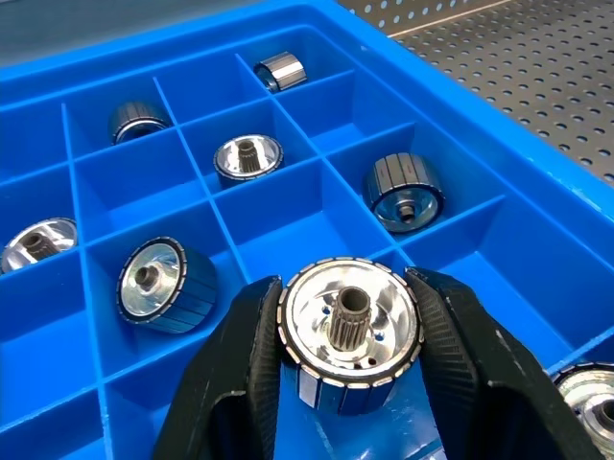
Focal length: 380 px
sensor-to-metal roller at (347, 333) distance: 3.5 in
